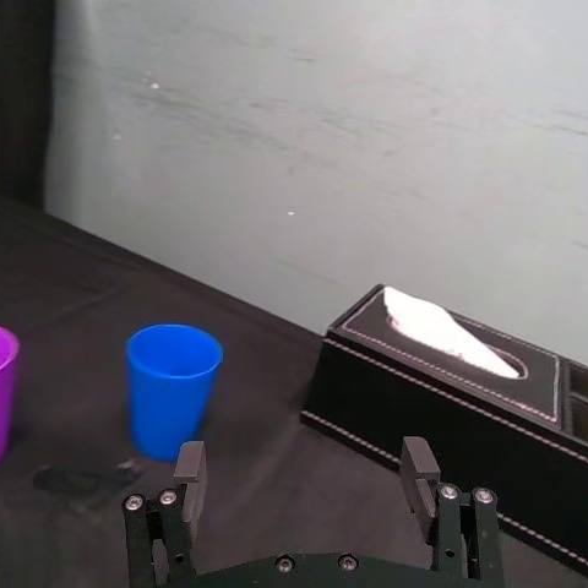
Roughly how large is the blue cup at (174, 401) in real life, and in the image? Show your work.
Real size ≈ 9.7 cm
Opposite edges: (174, 325), (174, 459)
Apparent size = 459 − 325 = 134 px
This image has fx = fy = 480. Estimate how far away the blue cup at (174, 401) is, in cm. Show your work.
Distance from the camera = focal length × real size ÷ apparent size = 480 × 9.7 ÷ 134 = 34.7 cm
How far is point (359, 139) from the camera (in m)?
0.715
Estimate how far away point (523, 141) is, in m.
0.614
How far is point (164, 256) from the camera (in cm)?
97.4
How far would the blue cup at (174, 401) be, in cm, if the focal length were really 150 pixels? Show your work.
Distance from the camera = focal length × real size ÷ apparent size = 150 × 9.7 ÷ 134 = 10.9 cm
